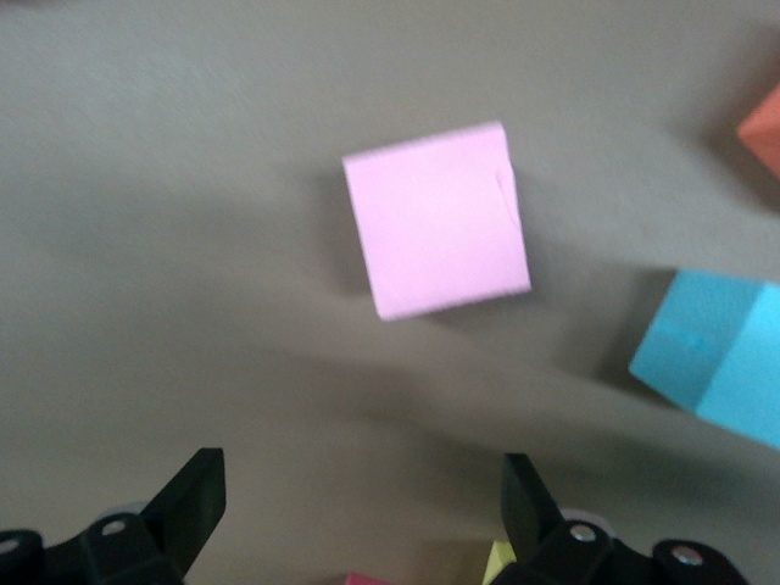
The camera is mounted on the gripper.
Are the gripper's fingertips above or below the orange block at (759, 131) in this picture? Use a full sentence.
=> The gripper's fingertips appear below the orange block at (759, 131) in the picture.
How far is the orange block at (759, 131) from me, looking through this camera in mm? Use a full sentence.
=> In camera coordinates, the orange block at (759, 131) has a depth of 210 millimeters.
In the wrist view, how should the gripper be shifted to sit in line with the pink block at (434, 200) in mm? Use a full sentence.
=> To face the pink block at (434, 200) head-on, the hand should translate 25 millimeters right and 97 millimeters up.
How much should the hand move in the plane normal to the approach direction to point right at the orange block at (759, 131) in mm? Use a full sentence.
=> Getting the TCP in line with the orange block at (759, 131) takes 174 millimeters right and 132 millimeters up.
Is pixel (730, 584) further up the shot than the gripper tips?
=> No.
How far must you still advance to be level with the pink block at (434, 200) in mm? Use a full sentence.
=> Counting only the direction the gripper points, the pink block at (434, 200) is ahead of the jaw tips by 21 millimeters.
